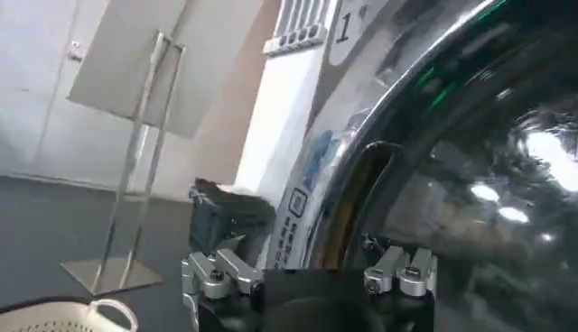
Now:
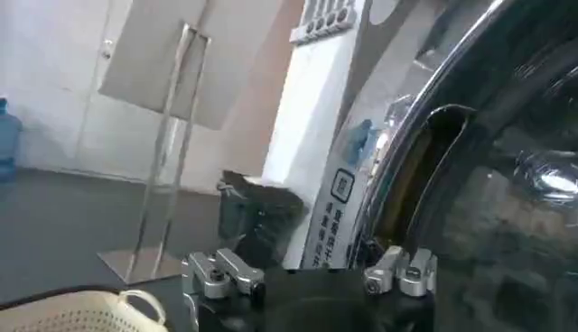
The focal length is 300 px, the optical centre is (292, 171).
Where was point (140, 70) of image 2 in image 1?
[112, 78]
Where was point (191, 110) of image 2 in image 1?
[164, 118]
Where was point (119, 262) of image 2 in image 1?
[85, 273]
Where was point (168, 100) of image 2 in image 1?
[140, 108]
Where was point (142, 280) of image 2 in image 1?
[109, 290]
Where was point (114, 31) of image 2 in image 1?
[81, 33]
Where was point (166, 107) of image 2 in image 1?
[138, 115]
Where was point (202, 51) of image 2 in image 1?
[176, 61]
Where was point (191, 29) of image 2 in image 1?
[166, 39]
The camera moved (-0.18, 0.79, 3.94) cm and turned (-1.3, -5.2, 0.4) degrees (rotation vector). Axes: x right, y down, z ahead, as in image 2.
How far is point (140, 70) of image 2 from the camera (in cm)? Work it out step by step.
Same point in image 1: (112, 78)
Lens distortion: small
With the camera's turn undone = (112, 78) rotated by (1.3, 5.2, -0.4) degrees = (145, 76)
Parallax in y = 76 - 70 = 6 px, too small to triangulate
Estimated depth ≈ 111.7 cm
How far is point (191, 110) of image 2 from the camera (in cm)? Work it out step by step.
Same point in image 1: (164, 118)
Lens distortion: small
With the camera's turn undone = (164, 118) rotated by (1.3, 5.2, -0.4) degrees = (194, 114)
Parallax in y = 114 - 110 = 4 px, too small to triangulate
Estimated depth ≈ 127.4 cm
